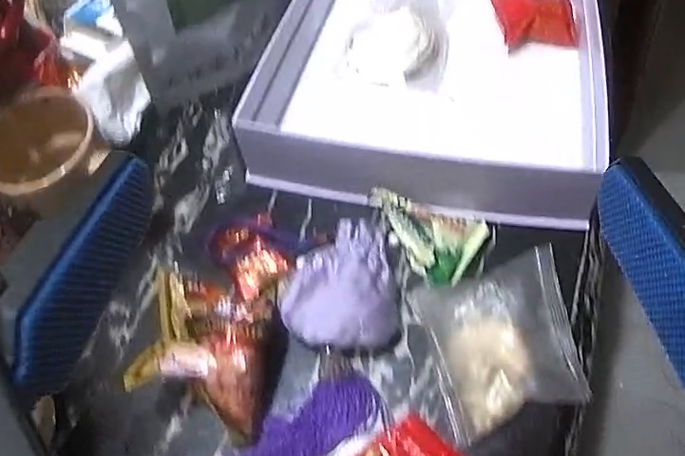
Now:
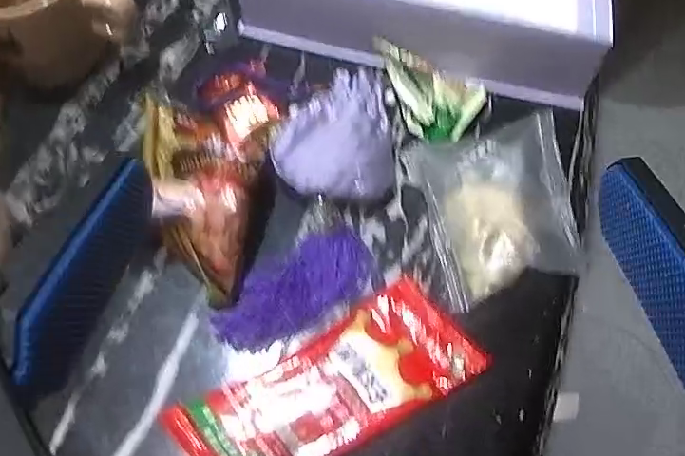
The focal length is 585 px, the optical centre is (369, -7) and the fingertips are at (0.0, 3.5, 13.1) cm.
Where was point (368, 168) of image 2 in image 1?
[370, 319]
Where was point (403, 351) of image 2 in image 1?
out of view
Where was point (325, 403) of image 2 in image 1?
out of view
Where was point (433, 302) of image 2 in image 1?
[439, 436]
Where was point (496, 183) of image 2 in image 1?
[496, 323]
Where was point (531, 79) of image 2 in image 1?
[533, 208]
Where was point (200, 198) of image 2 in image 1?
[213, 360]
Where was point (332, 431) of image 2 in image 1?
out of view
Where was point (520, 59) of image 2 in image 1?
[519, 192]
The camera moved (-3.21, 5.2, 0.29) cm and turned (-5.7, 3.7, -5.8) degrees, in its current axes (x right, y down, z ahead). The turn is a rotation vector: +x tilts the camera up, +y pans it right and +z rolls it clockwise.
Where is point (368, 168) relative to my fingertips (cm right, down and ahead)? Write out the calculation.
In image 1: (370, 319)
Lens distortion: too large to triangulate
Estimated depth ≈ 27.5 cm
Right of the camera ≈ -0.1 cm
Down from the camera ≈ 8.5 cm
From the fingertips = (right, down, depth) − fingertips = (-0.1, 8.5, 27.5) − (0.0, 3.5, 13.1) = (-0.1, 5.0, 14.4) cm
Between the fingers? no
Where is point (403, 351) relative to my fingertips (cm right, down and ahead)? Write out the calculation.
In image 1: out of view, so can't triangulate
Estimated depth ≈ 22.2 cm
Right of the camera ≈ 1.5 cm
Down from the camera ≈ 15.7 cm
From the fingertips = (right, down, depth) − fingertips = (1.5, 15.7, 22.2) − (0.0, 3.5, 13.1) = (1.5, 12.2, 9.1) cm
Between the fingers? no
